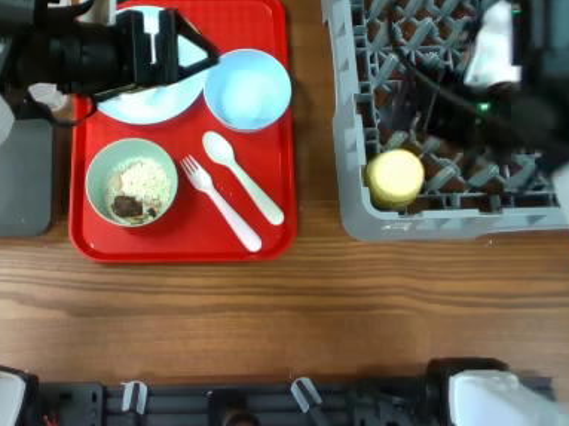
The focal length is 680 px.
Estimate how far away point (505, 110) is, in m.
0.548
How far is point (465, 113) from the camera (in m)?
0.595
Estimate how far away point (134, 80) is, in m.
0.576
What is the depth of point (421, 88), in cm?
62.4
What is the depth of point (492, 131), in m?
0.567
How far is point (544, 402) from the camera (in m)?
0.576
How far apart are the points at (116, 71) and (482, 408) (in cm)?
44.9
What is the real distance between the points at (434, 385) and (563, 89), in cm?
37.7
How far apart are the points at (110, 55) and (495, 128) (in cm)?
32.9
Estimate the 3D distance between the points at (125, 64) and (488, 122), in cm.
31.1
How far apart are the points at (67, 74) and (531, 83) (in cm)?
37.9
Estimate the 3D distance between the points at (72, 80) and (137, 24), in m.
0.074
